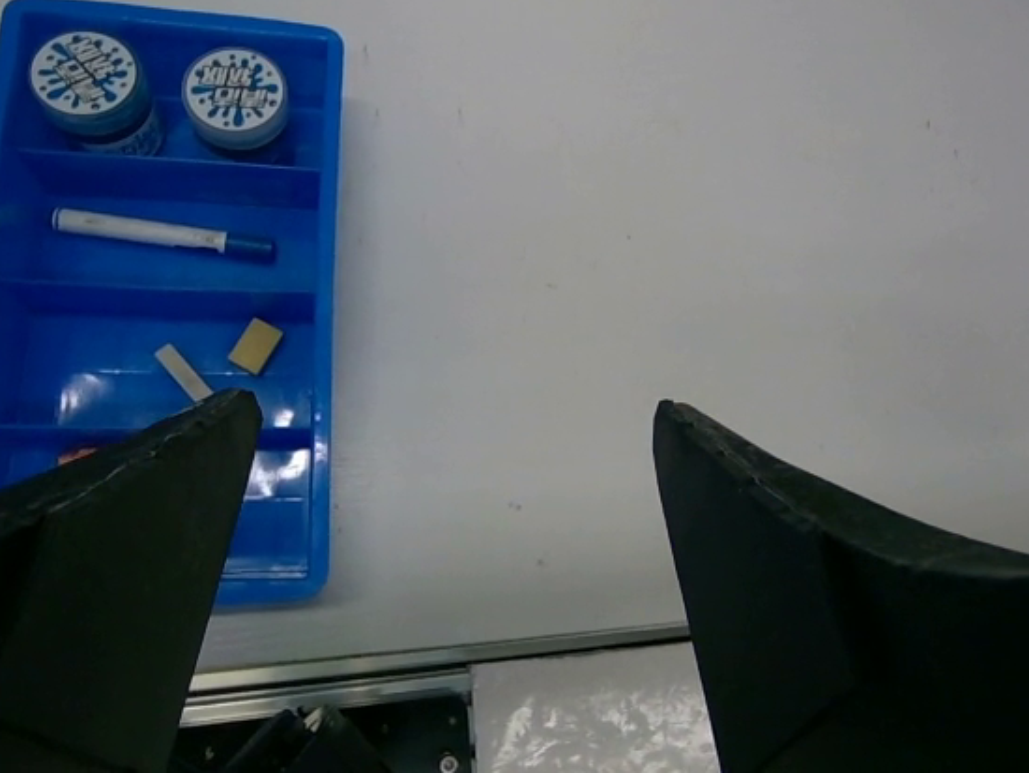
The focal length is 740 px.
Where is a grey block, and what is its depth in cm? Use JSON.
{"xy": [184, 369], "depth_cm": 44.9}
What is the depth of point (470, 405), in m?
0.51
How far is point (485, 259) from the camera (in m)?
0.54
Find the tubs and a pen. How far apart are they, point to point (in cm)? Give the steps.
Tubs: pixel (92, 85), depth ≈ 43.5 cm
Pen: pixel (165, 233), depth ≈ 47.4 cm
Difference across the image ≈ 8.8 cm
Depth difference = 47.4 - 43.5 = 3.9 cm
Straight-line distance = √(difference across the image² + depth difference²) = √(8.8² + 3.9²) = 9.6 cm
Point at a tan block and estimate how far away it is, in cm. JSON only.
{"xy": [259, 345], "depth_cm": 46.9}
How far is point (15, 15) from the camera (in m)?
0.43
